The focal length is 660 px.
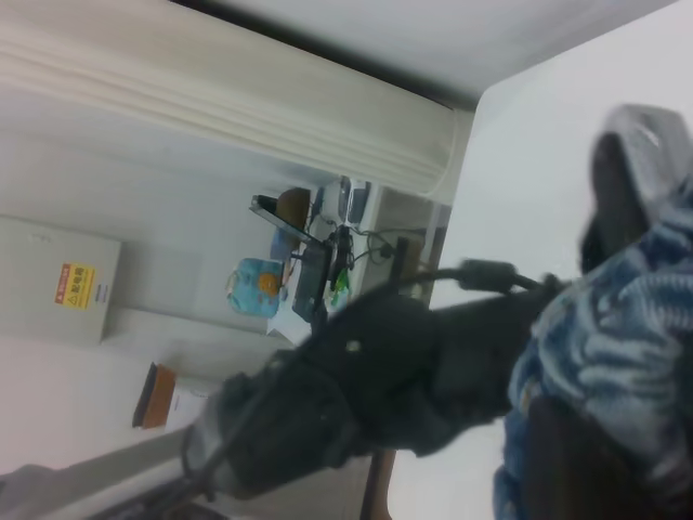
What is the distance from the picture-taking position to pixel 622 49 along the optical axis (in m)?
0.61

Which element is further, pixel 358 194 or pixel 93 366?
pixel 93 366

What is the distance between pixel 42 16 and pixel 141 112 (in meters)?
0.15

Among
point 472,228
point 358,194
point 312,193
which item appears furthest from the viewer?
point 312,193

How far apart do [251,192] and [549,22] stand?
2123 mm

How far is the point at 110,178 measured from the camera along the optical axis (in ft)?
8.73

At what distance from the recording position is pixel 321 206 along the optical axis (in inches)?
89.41

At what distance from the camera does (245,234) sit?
2.81 m

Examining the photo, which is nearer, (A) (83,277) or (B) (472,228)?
(B) (472,228)

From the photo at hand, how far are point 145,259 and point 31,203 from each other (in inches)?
18.95

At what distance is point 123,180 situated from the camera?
8.765ft

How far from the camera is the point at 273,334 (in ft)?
9.34

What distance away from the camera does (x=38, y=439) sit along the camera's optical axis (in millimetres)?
2818

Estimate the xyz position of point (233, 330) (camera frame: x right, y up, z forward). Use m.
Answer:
(-0.471, -0.281, 2.890)

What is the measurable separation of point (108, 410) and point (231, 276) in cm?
78.8

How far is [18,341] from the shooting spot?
2720 mm

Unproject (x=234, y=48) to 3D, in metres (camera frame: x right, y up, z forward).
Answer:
(-0.141, 0.291, 0.879)

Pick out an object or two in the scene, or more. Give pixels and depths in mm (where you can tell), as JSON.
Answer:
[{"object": "waistband", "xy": [622, 347]}, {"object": "pale curtain", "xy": [217, 99], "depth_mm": 878}, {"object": "yellow label", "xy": [79, 287], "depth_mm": 2725}]
